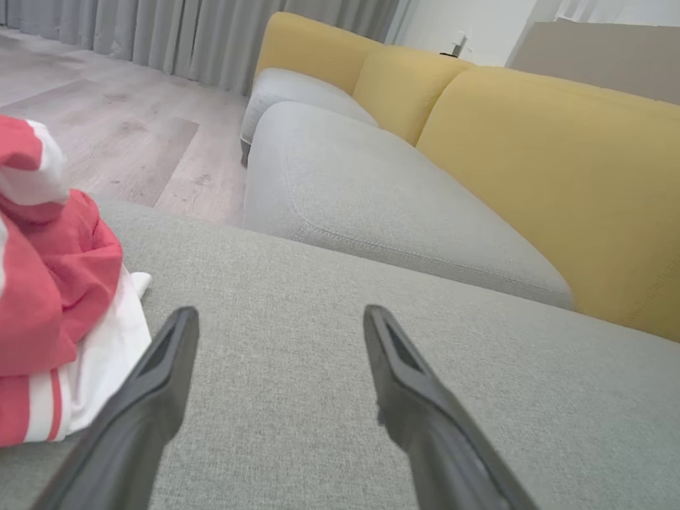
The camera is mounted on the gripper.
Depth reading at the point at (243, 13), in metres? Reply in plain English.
From the viewpoint of this photo, the point at (243, 13) is 3.23 m away.
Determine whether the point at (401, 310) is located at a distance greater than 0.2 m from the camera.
Yep.
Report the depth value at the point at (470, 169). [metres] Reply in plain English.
From the look of it, the point at (470, 169) is 1.29 m from the camera.
